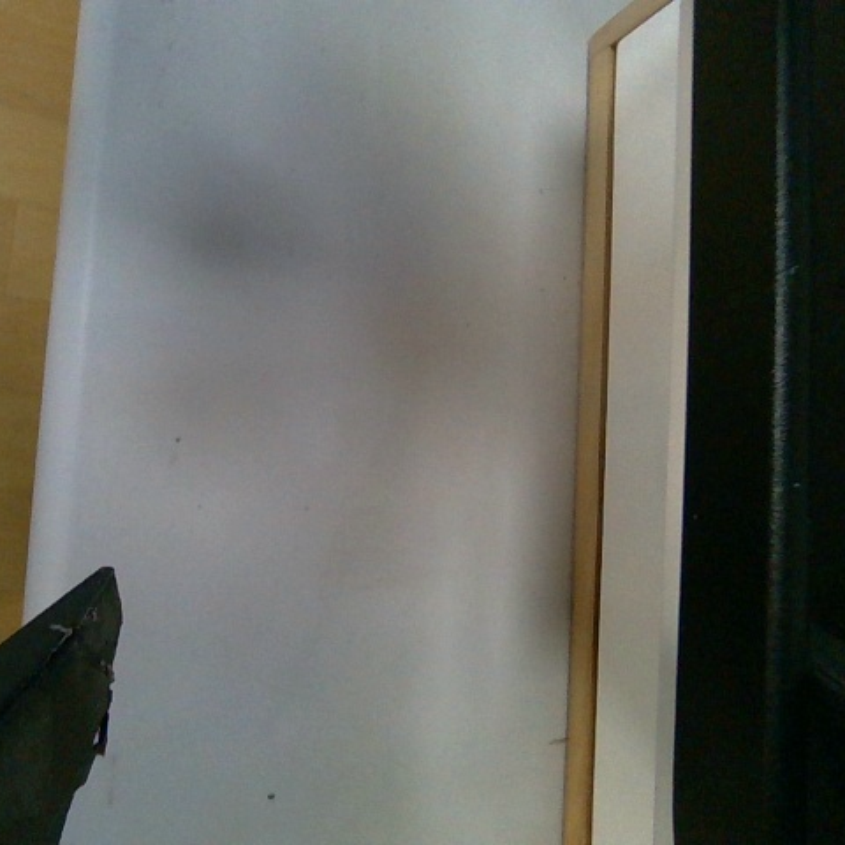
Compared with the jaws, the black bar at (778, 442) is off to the right.
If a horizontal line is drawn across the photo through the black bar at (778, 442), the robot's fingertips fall below it.
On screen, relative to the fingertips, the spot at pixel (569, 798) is lower.
